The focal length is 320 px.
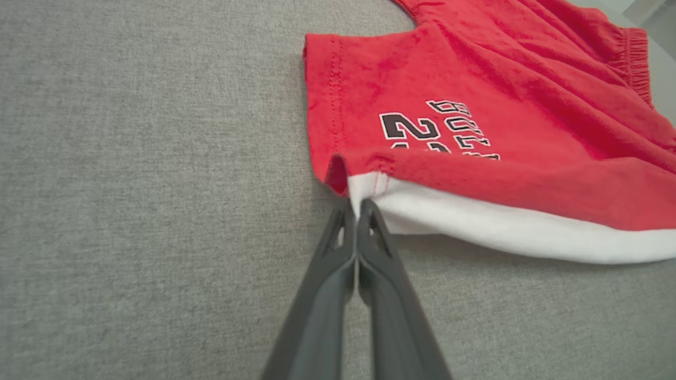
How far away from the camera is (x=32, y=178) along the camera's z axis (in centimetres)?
10.5

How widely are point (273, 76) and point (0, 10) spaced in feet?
0.395

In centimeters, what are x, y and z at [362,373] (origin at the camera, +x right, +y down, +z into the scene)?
(0.9, 6.5, 11.1)

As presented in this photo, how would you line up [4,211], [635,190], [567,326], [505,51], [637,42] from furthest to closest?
[637,42] → [505,51] → [635,190] → [567,326] → [4,211]

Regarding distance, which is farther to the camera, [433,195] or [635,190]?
[635,190]

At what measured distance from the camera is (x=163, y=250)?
108mm

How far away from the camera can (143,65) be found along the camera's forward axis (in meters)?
0.137

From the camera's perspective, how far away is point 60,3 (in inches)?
5.59

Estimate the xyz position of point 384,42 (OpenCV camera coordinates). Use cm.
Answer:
(2.6, -8.3, 17.7)

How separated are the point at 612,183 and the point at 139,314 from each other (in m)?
0.226

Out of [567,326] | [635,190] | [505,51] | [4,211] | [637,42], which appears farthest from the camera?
[637,42]

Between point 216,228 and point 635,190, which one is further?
point 635,190

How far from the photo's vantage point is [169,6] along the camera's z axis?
159mm

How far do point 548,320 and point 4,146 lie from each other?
9.05 inches

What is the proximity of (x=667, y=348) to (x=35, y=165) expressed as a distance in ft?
1.033

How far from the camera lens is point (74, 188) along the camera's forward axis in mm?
108

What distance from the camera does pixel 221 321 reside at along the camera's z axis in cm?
10.5

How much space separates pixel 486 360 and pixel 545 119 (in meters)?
0.157

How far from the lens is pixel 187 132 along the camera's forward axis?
12.8 centimetres

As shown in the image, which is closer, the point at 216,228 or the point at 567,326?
the point at 216,228

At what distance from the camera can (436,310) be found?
5.03 inches

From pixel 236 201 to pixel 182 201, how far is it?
0.019m

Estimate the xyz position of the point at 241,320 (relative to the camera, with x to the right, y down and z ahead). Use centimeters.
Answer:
(-3.2, 4.4, 10.6)
